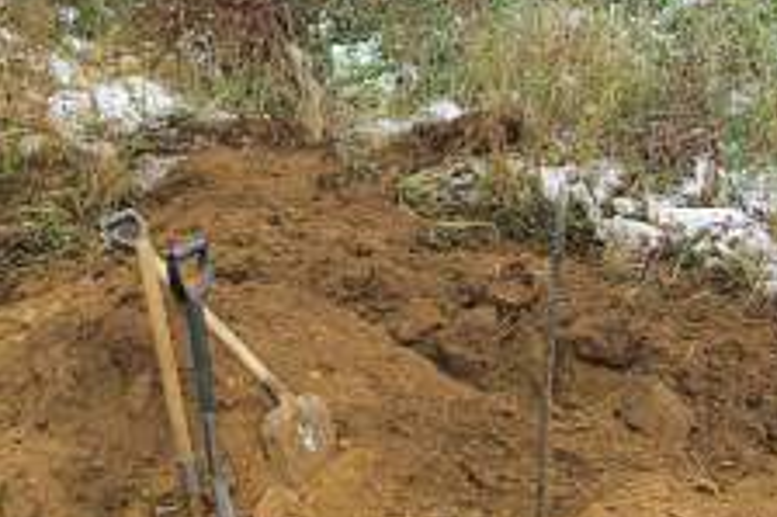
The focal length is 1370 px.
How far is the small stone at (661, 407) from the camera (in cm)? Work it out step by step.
Edges: (622, 392), (692, 430)
True span ≈ 22.9 cm
Span in the image = √((692 - 622)² + (430 - 392)²) = 80 px
Distance from the camera = focal length × true span / span in the image = 1370 × 22.9 / 80 = 392.2 cm
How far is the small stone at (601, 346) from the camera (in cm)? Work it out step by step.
Edges: (567, 340), (643, 351)
True span ≈ 23.4 cm
Span in the image = √((643 - 567)² + (351 - 340)²) = 77 px
Distance from the camera = focal length × true span / span in the image = 1370 × 23.4 / 77 = 416.3 cm
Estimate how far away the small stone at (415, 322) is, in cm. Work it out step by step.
Edges: (392, 332), (441, 310)
True span ≈ 16.5 cm
Span in the image = √((441 - 392)² + (332 - 310)²) = 54 px
Distance from the camera = focal length × true span / span in the image = 1370 × 16.5 / 54 = 418.6 cm
